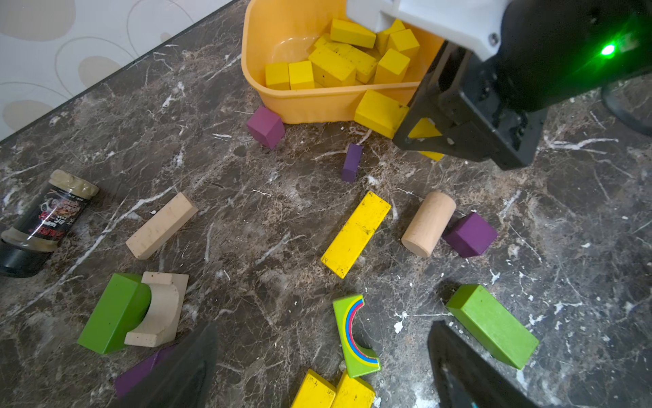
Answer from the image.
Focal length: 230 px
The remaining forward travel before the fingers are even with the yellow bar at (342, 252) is 0.13m.
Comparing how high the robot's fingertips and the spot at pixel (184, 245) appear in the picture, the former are lower.
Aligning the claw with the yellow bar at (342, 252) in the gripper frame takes 0.02m right and 0.06m down.
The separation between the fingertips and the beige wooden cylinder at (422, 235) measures 0.16m.
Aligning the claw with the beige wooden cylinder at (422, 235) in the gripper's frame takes 0.10m right and 0.04m down.
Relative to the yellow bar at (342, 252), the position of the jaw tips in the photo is lower.
